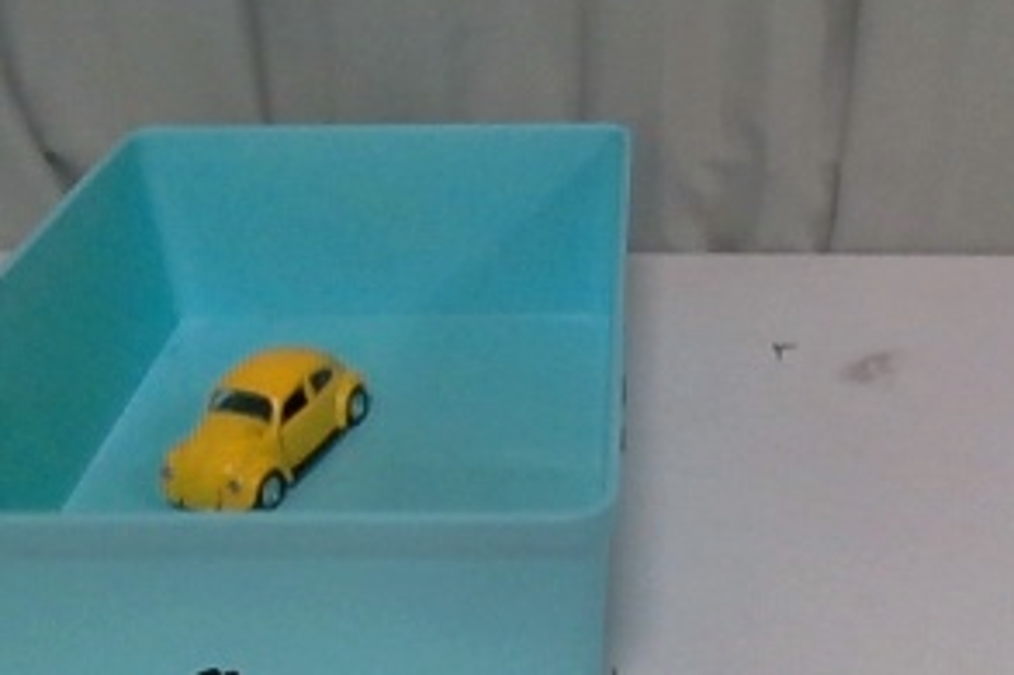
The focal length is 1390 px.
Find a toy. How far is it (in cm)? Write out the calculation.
Location: (285, 403)
Endpoints: (216, 391), (299, 474)
Apparent size = sqrt((299 - 216)^2 + (474 - 391)^2) = 117 px
Actual size ≈ 4.6 cm
Depth = focal length * actual size / apparent size = 1390 * 4.6 / 117 = 54.6 cm
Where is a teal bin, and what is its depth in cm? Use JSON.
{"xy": [46, 455], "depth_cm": 54.4}
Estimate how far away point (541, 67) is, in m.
0.650
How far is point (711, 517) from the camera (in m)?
0.560
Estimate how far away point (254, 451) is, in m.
0.528
